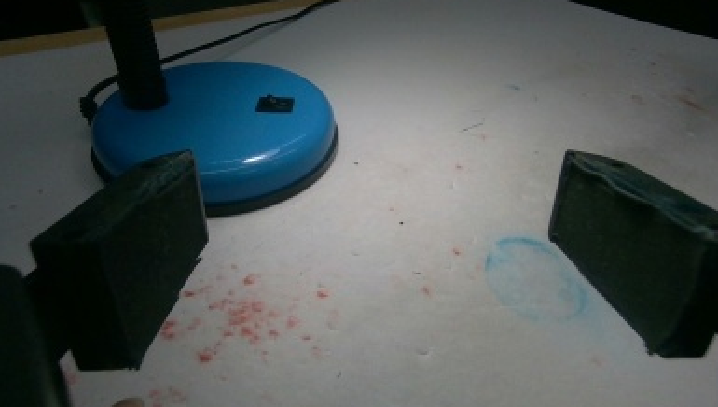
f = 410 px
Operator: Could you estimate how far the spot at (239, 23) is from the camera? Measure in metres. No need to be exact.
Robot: Depth: 0.41 metres.
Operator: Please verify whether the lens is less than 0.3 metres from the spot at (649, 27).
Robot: No
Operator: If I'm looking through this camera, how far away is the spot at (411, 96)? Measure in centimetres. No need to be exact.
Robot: 32 centimetres, roughly.
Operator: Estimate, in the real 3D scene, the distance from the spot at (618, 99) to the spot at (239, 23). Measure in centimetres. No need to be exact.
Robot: Around 36 centimetres.
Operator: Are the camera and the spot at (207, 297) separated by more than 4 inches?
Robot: Yes
